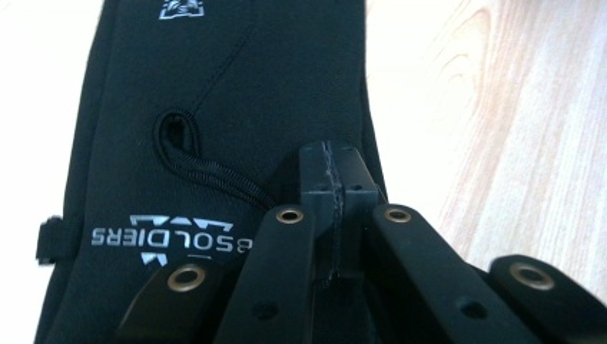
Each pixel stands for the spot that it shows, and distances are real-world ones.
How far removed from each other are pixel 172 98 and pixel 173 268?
0.066 metres

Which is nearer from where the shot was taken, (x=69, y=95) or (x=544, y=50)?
(x=69, y=95)

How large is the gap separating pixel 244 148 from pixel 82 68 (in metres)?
0.069

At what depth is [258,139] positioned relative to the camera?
0.362 ft

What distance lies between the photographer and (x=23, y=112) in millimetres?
111

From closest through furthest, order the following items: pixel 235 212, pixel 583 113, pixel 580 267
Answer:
pixel 235 212
pixel 580 267
pixel 583 113

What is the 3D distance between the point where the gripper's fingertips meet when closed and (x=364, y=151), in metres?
0.020

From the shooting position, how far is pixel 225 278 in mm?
61

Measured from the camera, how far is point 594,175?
162 millimetres

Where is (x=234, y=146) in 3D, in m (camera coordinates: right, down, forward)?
(-0.024, -0.009, 0.107)

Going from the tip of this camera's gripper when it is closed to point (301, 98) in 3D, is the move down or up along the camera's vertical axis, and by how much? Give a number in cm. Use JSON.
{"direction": "up", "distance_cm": 3.1}

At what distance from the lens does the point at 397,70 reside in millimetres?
152

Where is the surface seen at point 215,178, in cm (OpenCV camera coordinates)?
(-2.9, 0.2, 10.1)

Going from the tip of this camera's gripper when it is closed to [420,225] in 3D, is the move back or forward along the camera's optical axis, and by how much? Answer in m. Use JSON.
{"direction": "back", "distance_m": 0.040}

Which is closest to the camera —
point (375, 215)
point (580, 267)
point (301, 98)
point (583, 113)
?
point (375, 215)

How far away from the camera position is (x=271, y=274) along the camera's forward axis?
0.058 meters

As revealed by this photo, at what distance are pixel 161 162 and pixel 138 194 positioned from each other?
12 millimetres

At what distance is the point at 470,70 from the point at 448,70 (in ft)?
0.044

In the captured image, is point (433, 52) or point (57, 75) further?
point (433, 52)

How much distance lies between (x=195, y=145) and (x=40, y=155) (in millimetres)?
57

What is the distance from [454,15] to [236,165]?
0.153 meters

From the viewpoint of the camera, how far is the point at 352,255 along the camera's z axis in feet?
0.287

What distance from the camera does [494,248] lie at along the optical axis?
0.447 feet

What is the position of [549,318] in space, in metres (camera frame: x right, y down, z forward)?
(0.039, 0.023, 0.049)

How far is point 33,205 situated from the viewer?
0.339ft

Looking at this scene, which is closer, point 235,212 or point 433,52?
point 235,212

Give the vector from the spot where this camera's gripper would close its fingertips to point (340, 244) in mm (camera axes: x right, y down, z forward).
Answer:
(0, 18, -25)
